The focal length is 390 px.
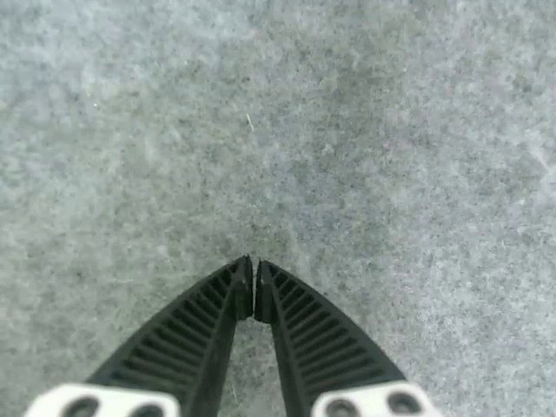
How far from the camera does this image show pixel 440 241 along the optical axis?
14.5cm

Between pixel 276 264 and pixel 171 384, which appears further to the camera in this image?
pixel 276 264

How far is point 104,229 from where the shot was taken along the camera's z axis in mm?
121

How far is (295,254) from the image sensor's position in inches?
5.25

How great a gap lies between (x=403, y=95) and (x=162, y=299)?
110mm

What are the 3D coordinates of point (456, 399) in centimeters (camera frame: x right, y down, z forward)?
(6.2, 7.0, 14.4)

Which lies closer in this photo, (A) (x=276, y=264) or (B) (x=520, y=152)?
(A) (x=276, y=264)

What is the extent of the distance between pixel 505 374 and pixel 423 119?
0.332ft

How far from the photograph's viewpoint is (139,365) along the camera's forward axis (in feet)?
0.27

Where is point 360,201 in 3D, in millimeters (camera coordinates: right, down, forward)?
(26, -3, 139)

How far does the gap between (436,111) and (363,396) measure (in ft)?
0.36

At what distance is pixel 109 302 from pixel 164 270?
18 millimetres

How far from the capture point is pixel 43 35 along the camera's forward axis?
0.12 m

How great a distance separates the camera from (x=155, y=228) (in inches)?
4.88

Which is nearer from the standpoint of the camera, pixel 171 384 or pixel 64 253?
pixel 171 384

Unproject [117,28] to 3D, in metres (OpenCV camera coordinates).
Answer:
(-0.053, -0.057, 0.124)

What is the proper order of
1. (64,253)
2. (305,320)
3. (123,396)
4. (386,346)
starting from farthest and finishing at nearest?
(386,346), (64,253), (305,320), (123,396)

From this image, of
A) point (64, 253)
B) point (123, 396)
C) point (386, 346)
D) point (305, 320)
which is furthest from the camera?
point (386, 346)

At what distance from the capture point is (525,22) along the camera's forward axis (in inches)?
6.19

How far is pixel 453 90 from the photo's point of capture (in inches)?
5.86

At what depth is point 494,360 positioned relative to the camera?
148mm

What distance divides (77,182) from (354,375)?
0.317 ft

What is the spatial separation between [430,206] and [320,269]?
0.158 ft
